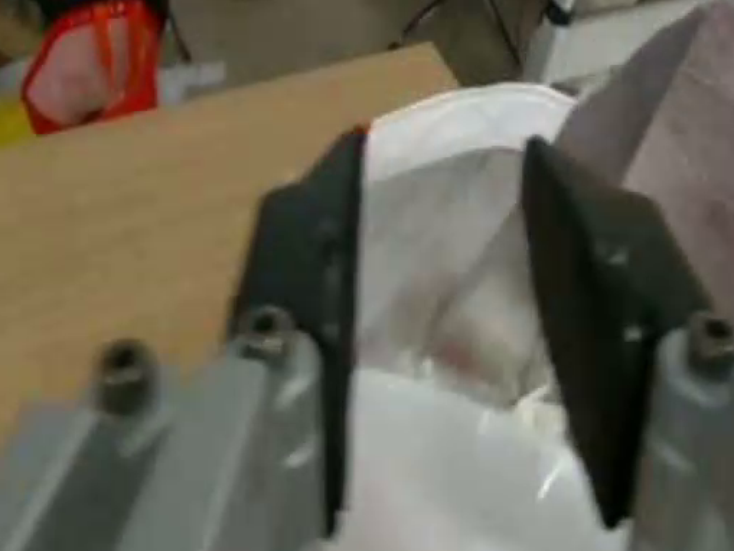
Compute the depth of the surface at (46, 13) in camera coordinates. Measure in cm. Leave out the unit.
175
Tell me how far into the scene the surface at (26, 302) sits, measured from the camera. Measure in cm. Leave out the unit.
52
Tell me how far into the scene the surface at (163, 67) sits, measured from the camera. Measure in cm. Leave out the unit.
192
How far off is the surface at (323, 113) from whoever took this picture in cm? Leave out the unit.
68
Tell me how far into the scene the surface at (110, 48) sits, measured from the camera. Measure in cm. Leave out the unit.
150
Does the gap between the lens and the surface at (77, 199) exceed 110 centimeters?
Nope.
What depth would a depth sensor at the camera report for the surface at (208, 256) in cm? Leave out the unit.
57
